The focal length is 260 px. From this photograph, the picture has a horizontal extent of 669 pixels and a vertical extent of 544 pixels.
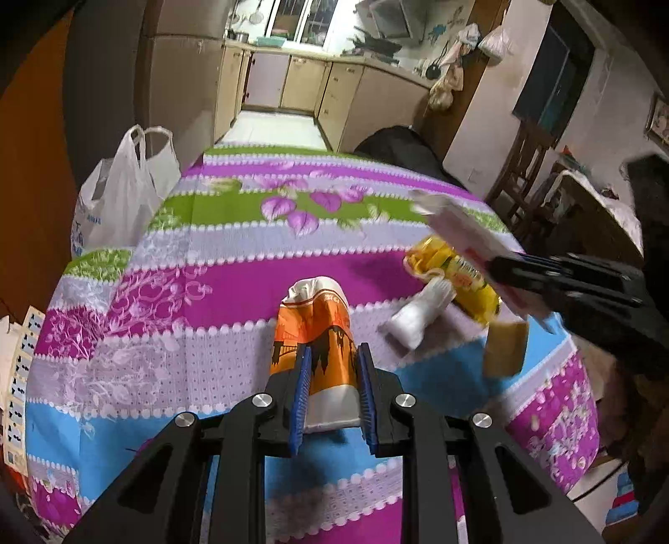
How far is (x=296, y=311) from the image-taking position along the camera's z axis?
139mm

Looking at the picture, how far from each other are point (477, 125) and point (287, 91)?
2.110m

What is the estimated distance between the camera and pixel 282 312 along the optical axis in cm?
14.2

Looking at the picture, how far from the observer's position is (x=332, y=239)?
0.258 metres

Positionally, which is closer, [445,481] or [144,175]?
[445,481]

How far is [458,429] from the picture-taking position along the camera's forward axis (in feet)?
0.212

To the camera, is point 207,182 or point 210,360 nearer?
point 210,360

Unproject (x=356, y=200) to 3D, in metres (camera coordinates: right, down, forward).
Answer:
(0.030, -0.112, 0.323)

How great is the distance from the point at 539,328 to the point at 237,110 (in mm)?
2649

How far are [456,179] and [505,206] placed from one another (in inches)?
27.63

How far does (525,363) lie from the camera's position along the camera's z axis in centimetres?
21.7

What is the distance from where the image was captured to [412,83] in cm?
116.9

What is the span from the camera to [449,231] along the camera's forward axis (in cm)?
17.6

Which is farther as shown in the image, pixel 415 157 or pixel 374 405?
pixel 415 157

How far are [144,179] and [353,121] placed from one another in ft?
4.482

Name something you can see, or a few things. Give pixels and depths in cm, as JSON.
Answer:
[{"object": "striped floral tablecloth", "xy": [218, 260], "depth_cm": 20.4}, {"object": "white plastic bag", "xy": [121, 197], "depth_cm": 34.3}, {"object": "yellow wrapper", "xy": [456, 276], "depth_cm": 22.5}, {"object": "crumpled white wrapper", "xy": [418, 314], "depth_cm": 19.6}, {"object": "tan card", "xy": [504, 350], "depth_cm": 17.6}]

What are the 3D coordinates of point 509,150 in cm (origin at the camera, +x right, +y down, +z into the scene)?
(122.2, -93.9, 129.1)

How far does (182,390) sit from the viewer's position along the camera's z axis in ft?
0.431
